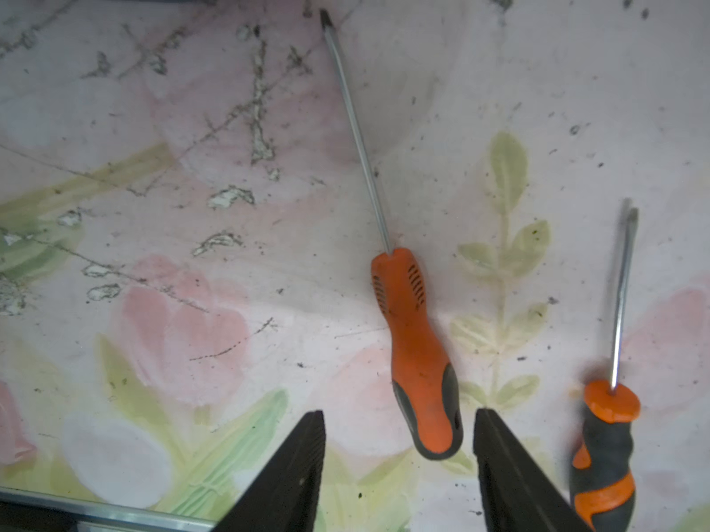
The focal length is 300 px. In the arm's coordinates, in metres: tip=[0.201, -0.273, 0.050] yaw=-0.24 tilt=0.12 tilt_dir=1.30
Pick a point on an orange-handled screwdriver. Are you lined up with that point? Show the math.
Orange-handled screwdriver: at (417, 359)
Spot straight below the gripper: (400, 383)
Offset right in the image ≈ 0.007 m
Offset up in the image ≈ 0.009 m
Image right, in the arm's axes = (cos(yaw), sin(yaw)) = (cos(-0.24), sin(-0.24)) = (0.971, -0.238)
Image up, in the arm's axes = (-sin(yaw), cos(yaw)) = (0.238, 0.971)
Move = offset right * image right + offset up * image up = 0.007 * (0.971, -0.238) + 0.009 * (0.238, 0.971) = (0.009, 0.007) m
Target = tip + move = (0.201, -0.273) + (0.009, 0.007) = (0.210, -0.266) m
Distance to move = sqrt(0.009^2 + 0.007^2) = 0.011 m
Lined up (within 0.02 m)? 0.011 < 0.02, so yes
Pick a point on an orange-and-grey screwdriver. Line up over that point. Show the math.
Orange-and-grey screwdriver: at (608, 442)
Spot straight below the gripper: (400, 383)
Offset right in the image ≈ 0.089 m
Offset up in the image ≈ -0.032 m
Image right, in the arm's axes = (cos(yaw), sin(yaw)) = (cos(-0.24), sin(-0.24)) = (0.971, -0.238)
Image up, in the arm's axes = (-sin(yaw), cos(yaw)) = (0.238, 0.971)
Move = offset right * image right + offset up * image up = 0.089 * (0.971, -0.238) + (-0.032) * (0.238, 0.971) = (0.079, -0.052) m
Target = tip + move = (0.201, -0.273) + (0.079, -0.052) = (0.280, -0.325) m
Distance to move = sqrt(0.079^2 + (-0.052)^2) = 0.095 m
Lined up to begin with (within 0.02 m)? 0.095 >= 0.02, so no
